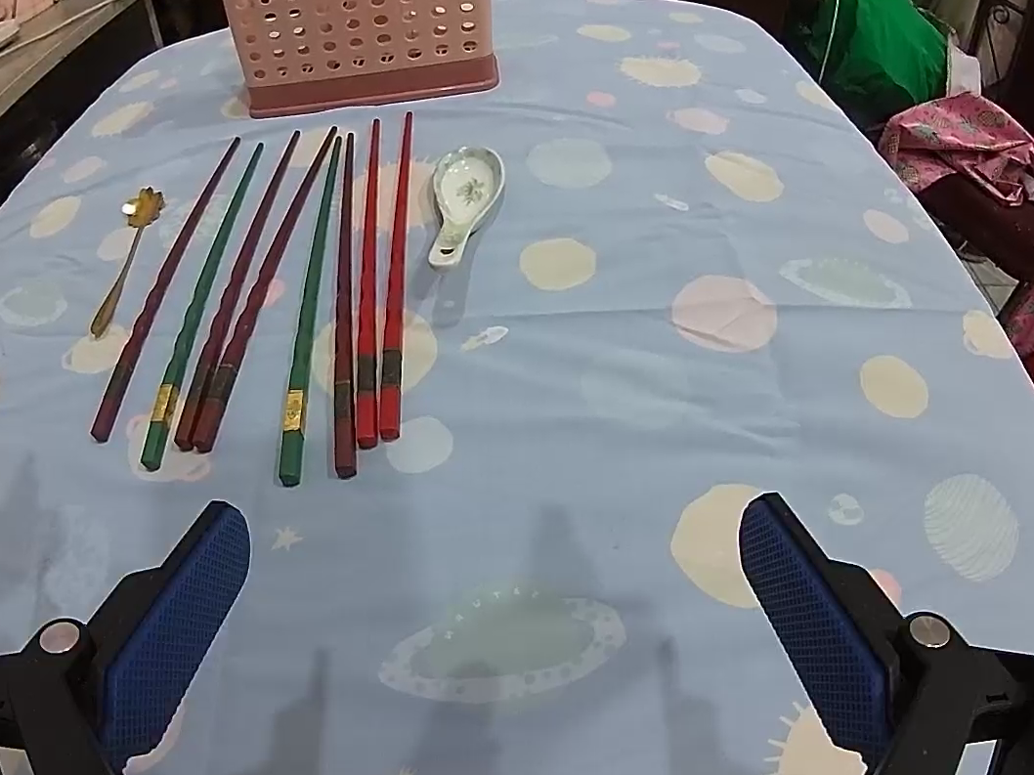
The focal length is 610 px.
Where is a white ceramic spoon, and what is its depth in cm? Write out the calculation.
Position in the image: (462, 200)
Edge pixels: (434, 206), (492, 209)
Apparent size = √((492 − 434)² + (209 − 206)²) = 58 px
True size ≈ 3.0 cm
Depth = focal length × true size / apparent size = 610 × 3.0 / 58 = 31.6 cm
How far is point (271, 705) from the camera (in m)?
0.155
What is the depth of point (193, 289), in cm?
28.0
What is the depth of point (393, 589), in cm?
18.3
